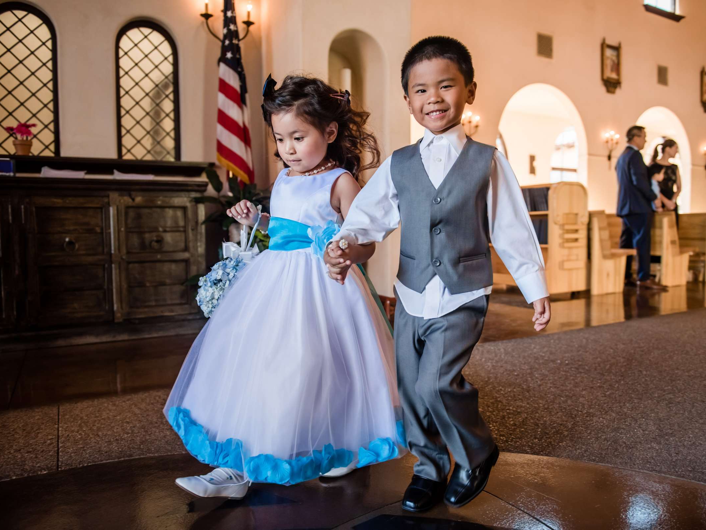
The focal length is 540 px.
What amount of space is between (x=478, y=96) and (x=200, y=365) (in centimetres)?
654

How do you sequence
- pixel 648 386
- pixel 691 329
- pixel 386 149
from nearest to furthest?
pixel 648 386, pixel 691 329, pixel 386 149

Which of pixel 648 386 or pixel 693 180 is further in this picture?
pixel 693 180

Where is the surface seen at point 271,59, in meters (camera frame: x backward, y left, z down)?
(-5.13, 0.78, -1.96)

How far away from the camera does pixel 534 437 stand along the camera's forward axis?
6.42ft

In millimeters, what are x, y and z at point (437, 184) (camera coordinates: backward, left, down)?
(-1377, -218, -209)

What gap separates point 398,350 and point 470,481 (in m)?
0.38

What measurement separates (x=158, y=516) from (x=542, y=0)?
8362 millimetres

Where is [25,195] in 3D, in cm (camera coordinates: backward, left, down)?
(-366, 220, -47)

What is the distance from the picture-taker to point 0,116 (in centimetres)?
456

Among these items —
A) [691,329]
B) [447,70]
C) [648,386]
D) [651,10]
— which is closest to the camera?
[447,70]

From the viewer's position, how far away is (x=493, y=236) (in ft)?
4.67

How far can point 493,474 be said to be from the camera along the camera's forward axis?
1632 millimetres

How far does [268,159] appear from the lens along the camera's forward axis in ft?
17.6

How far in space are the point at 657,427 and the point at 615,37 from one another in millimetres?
8400

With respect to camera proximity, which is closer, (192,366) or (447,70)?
(447,70)

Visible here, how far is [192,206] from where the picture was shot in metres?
4.16

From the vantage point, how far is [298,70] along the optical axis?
176 inches

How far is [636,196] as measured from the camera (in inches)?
232

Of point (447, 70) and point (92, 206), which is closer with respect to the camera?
point (447, 70)

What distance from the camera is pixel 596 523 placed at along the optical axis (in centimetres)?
133

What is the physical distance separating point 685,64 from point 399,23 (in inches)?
297

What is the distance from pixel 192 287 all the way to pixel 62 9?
2.63 metres
